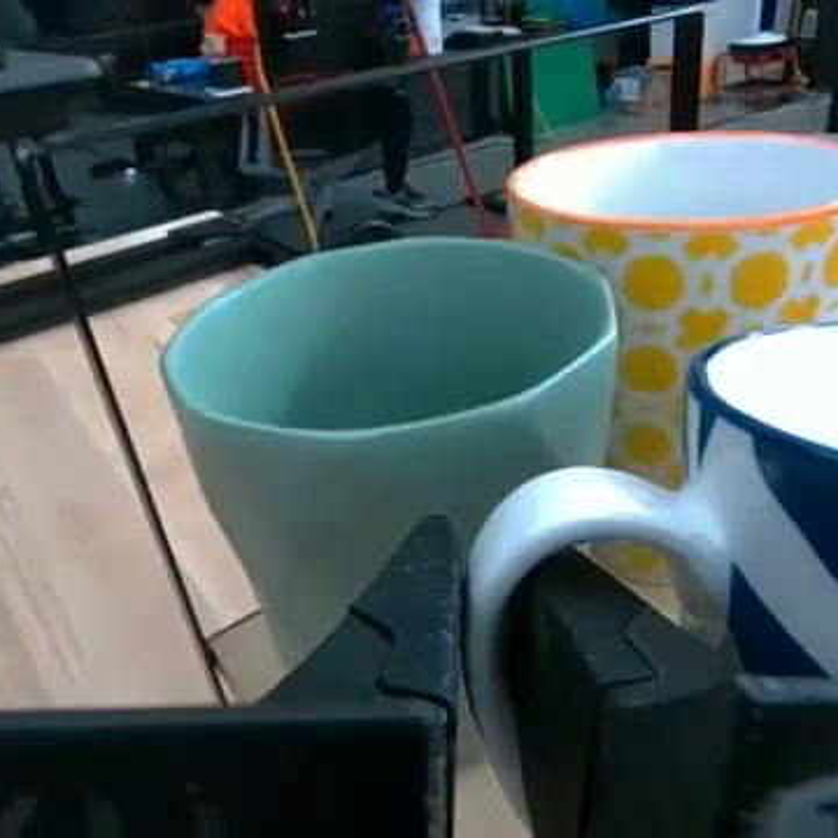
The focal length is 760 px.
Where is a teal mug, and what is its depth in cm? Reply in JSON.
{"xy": [392, 443], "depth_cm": 11.4}
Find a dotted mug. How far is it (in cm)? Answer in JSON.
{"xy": [706, 257], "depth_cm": 15.0}
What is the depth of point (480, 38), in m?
2.344
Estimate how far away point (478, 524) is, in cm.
12.6
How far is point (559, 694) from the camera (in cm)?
6.9
